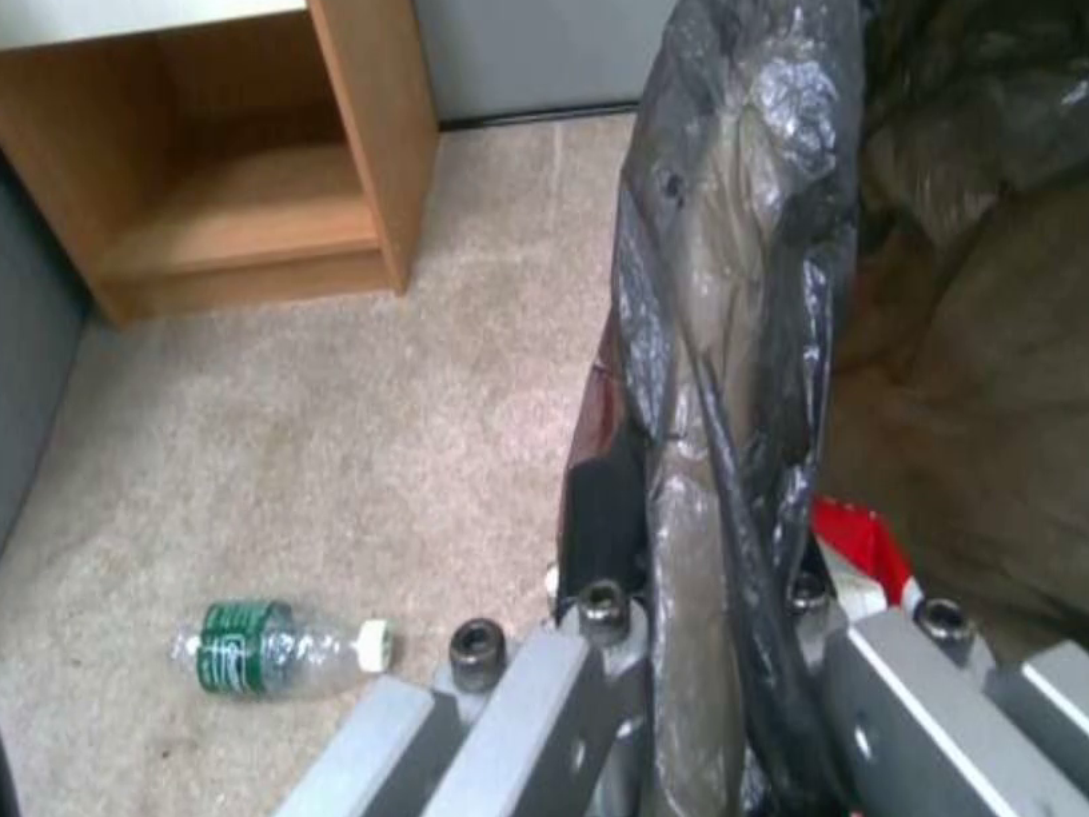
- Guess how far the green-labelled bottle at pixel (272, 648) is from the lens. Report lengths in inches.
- 23.2 in.
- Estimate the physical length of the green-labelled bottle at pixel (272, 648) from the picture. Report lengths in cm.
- 21.6 cm.
